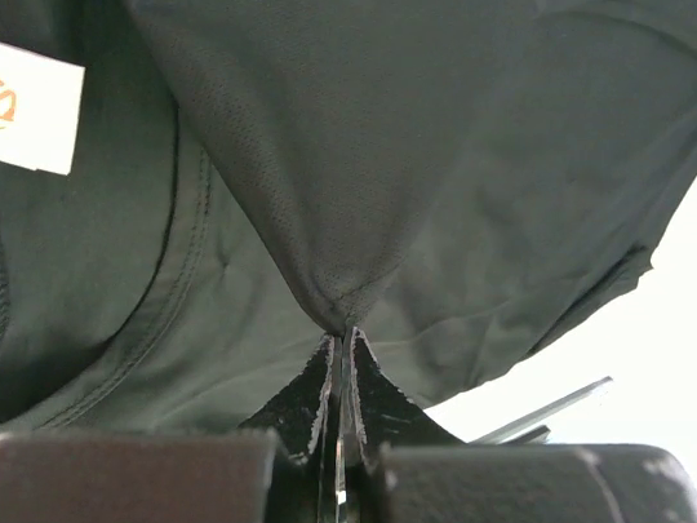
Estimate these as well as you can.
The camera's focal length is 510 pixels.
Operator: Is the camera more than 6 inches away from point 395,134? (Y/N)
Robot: Y
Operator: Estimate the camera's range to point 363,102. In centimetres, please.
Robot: 17.2 centimetres
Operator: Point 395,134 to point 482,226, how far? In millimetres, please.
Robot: 156 millimetres
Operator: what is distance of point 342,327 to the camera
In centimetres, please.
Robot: 14.1 centimetres
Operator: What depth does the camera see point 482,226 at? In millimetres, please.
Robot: 319 millimetres
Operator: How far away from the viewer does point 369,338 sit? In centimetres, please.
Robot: 31.0 centimetres
